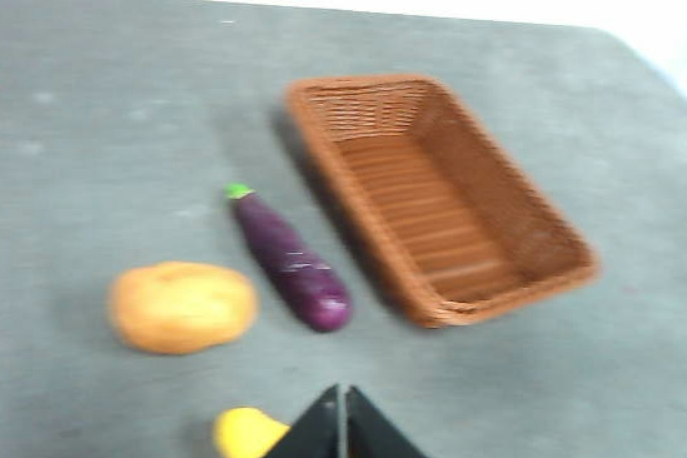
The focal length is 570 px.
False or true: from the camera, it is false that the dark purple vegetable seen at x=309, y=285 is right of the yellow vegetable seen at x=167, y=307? false
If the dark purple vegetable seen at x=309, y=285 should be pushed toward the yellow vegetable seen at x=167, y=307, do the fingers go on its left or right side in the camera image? right
